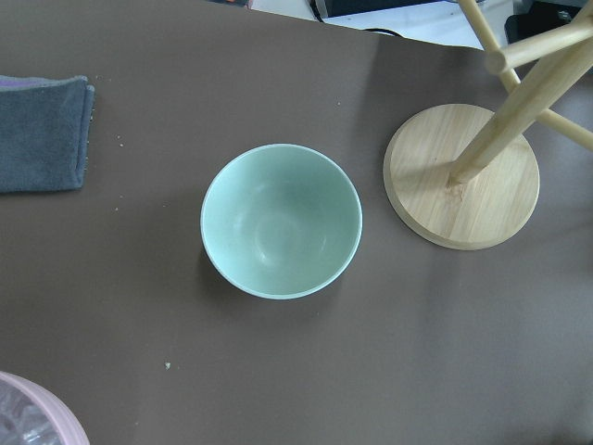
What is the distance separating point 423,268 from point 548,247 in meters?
0.122

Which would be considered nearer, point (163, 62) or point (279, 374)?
point (279, 374)

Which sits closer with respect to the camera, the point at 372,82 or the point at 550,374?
the point at 550,374

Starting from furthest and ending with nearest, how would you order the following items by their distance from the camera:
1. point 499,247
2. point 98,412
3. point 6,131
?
point 6,131, point 499,247, point 98,412

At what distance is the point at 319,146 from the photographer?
436mm

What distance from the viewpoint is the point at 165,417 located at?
0.367m

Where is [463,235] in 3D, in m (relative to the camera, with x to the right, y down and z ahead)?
(0.154, 0.014, 0.398)

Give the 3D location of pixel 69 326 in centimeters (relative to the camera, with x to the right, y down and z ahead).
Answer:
(-20.7, 9.6, 38.8)

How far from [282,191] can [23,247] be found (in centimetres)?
25.3

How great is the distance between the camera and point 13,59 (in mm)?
466

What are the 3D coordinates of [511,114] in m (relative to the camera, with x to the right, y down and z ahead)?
(0.149, -0.074, 0.297)

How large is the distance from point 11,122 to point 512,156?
1.651ft

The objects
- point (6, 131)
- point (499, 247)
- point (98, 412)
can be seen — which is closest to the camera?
point (98, 412)

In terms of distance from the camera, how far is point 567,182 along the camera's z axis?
1.390ft

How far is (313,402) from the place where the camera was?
36.9 cm

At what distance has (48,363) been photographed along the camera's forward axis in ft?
1.242

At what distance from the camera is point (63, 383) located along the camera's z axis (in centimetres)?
37.4

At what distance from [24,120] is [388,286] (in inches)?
15.72

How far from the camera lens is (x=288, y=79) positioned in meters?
0.457

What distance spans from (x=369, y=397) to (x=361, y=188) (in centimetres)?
19.2

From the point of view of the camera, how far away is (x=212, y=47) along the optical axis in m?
0.468

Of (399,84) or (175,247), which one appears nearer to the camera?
(175,247)

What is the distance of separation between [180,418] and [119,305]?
4.50 inches
